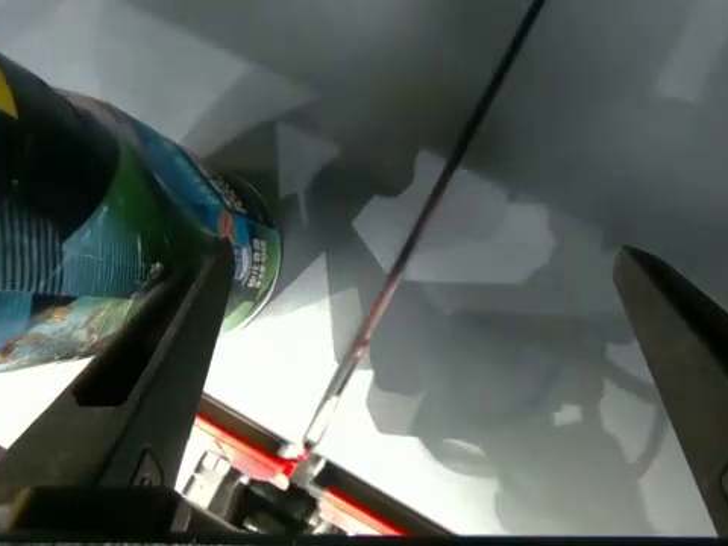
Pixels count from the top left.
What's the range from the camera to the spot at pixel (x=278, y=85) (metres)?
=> 0.206
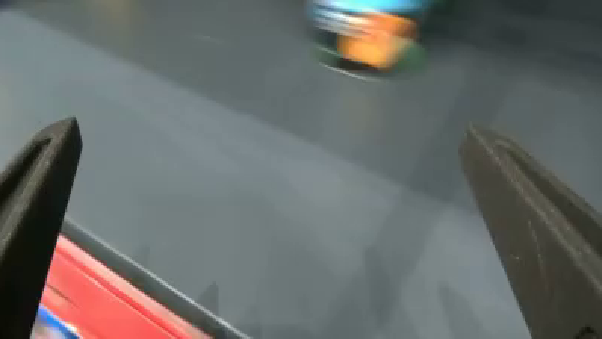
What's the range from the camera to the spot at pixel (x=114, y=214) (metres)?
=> 0.248
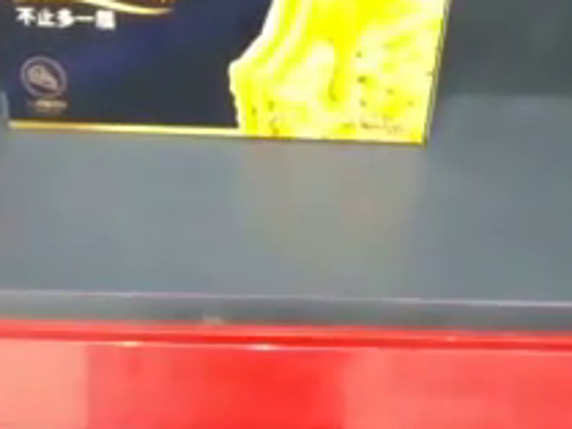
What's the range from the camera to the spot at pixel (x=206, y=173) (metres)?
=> 0.319
